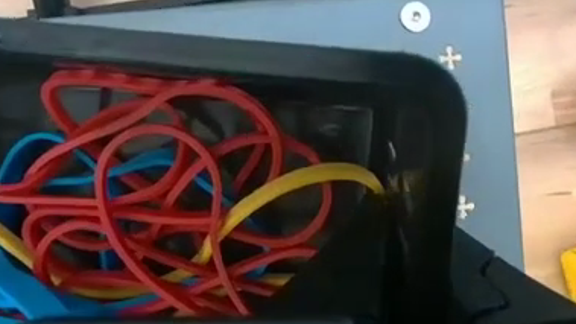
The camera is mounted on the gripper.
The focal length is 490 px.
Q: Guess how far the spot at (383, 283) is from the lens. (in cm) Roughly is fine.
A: around 7 centimeters
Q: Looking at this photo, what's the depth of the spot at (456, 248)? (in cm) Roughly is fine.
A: around 8 centimeters
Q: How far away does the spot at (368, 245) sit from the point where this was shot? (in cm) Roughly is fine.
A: around 8 centimeters
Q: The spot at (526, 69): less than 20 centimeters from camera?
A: no
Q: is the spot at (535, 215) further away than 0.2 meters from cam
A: yes
